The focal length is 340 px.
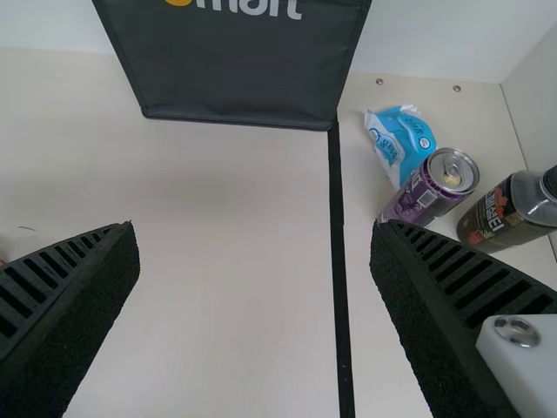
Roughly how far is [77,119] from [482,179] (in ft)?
2.05

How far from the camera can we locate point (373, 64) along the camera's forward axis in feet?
1.91

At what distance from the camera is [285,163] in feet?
1.66

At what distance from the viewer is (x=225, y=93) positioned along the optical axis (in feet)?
1.55

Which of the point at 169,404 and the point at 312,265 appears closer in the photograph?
the point at 169,404

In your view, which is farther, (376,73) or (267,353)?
(376,73)

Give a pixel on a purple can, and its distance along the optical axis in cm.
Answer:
(432,186), 33.9 cm

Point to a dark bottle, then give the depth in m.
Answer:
(513, 213), 0.371 m

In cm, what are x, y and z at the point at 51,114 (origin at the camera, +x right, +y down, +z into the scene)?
(-34.6, -14.3, 51.4)

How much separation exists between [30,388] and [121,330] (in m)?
0.38

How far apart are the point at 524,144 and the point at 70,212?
2.257 feet

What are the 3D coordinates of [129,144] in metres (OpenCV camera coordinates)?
(-0.221, -0.095, 0.502)

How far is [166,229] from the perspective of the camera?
452 millimetres

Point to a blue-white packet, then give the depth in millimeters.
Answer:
(402, 144), 472 millimeters

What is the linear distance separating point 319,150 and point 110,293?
1.491 feet

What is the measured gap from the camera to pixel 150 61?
1.398ft

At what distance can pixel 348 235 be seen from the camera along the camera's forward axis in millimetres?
467

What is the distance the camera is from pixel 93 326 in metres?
0.09

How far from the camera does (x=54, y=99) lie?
526 mm

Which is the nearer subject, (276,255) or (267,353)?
(267,353)
